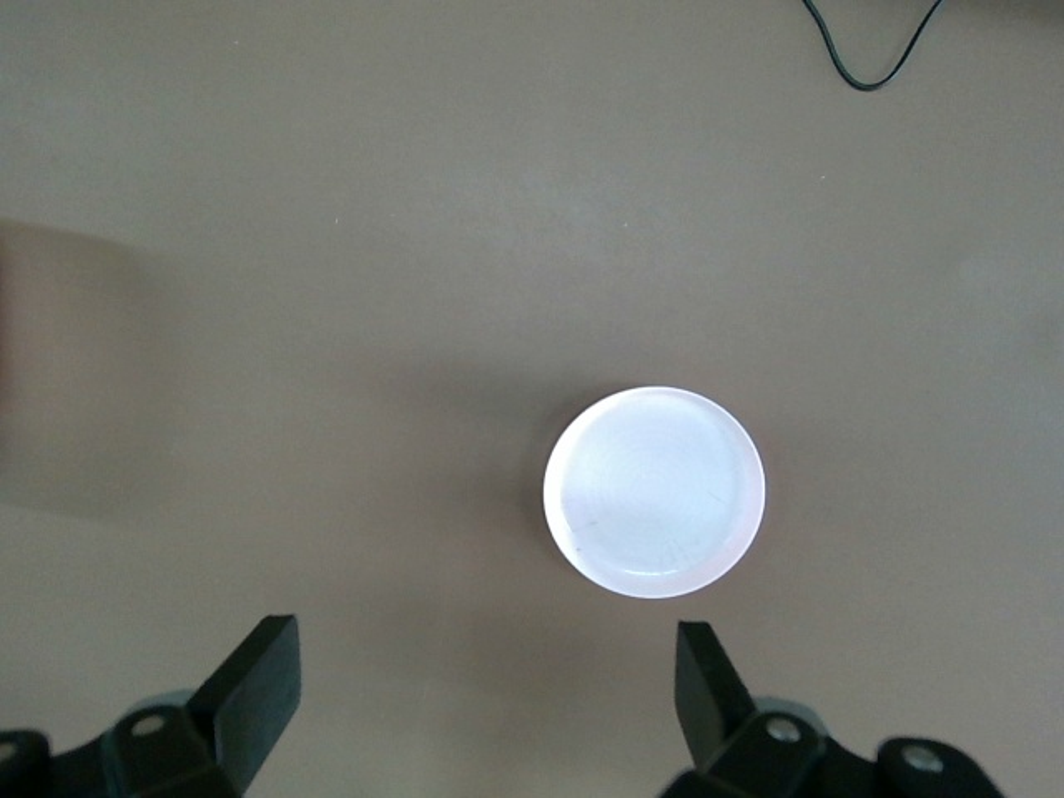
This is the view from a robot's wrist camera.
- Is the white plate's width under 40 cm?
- yes
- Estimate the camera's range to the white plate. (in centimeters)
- 55.3 cm
